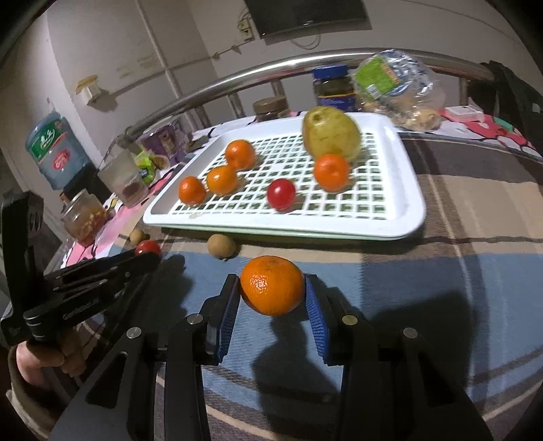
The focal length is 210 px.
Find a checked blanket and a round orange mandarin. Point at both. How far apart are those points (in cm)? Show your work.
Checked blanket: pixel (441, 288), depth ≈ 11.1 cm
Round orange mandarin: pixel (272, 286), depth ≈ 10.7 cm
Difference across the image ≈ 12.7 cm
Depth difference = 11.1 - 10.7 = 0.4 cm
Distance = √(difference across the image² + depth difference²) = √(12.7² + 0.4²) = 12.7 cm
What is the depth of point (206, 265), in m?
0.20
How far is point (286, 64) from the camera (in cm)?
42.1
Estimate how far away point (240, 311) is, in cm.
15.4
